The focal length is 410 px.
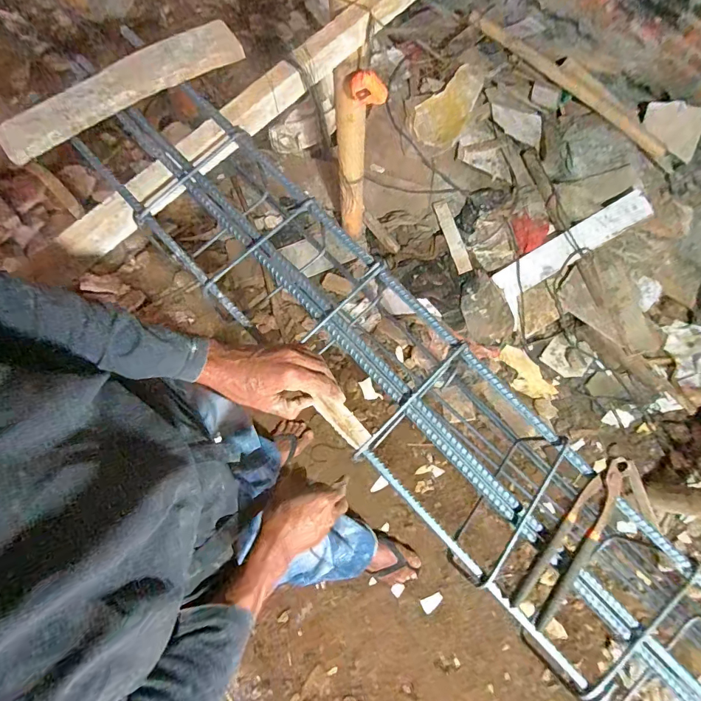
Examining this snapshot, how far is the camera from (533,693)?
1063 mm

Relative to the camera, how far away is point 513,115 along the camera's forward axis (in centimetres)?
143.9

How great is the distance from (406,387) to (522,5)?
73.76 inches

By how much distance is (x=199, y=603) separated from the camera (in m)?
0.435

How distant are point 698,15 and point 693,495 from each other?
1.576 meters

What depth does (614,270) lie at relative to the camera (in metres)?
1.342

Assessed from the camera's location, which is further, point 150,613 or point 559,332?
point 559,332

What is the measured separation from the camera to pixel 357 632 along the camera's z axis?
3.677 ft

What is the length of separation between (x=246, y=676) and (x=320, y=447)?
0.628 metres

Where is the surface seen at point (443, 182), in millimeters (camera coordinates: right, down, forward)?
(314, -569, 1387)

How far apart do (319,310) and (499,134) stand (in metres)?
1.260

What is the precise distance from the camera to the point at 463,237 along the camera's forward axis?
1367 mm

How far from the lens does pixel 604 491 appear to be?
49.5 cm

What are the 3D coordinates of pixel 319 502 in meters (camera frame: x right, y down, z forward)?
(-0.041, 0.201, 0.541)

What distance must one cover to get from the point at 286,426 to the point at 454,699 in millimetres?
860

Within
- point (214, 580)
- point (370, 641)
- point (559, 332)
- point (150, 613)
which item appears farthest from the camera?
point (559, 332)

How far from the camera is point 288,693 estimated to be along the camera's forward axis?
1.086 meters

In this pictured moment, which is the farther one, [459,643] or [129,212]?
[459,643]

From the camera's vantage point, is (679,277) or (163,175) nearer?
(163,175)

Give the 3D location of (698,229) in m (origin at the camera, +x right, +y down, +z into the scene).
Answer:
(1.230, -0.429, 1.448)

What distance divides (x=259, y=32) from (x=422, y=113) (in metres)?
0.939

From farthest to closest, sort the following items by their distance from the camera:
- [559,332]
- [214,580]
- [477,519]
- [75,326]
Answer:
1. [559,332]
2. [477,519]
3. [214,580]
4. [75,326]

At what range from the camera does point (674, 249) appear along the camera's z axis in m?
1.410
